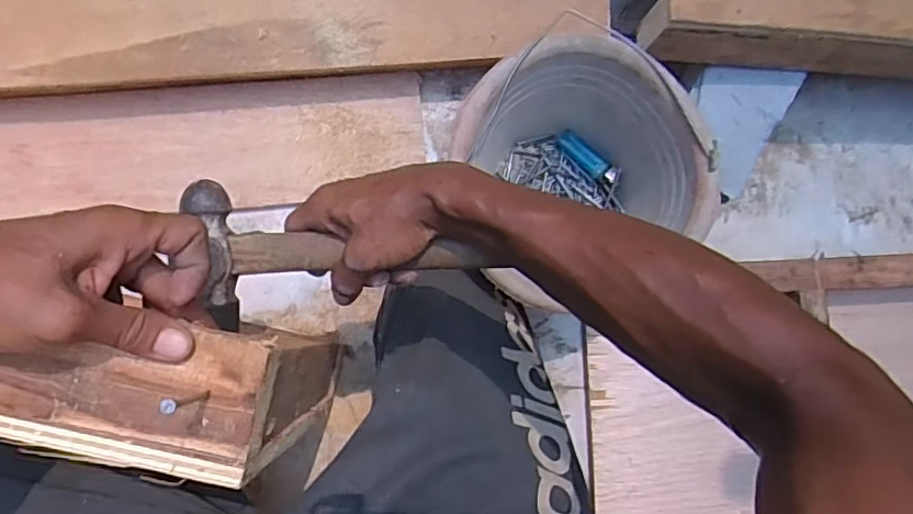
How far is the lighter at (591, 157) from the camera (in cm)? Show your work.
Edges: (558, 134), (615, 183)
True size ~ 8.7 cm
Size in pixels = sqrt((615 - 558)**2 + (183 - 134)**2) = 75 px
Focal length ~ 620 px
Distance = focal length * true size / size in pixels = 620 * 8.7 / 75 = 71.9 cm
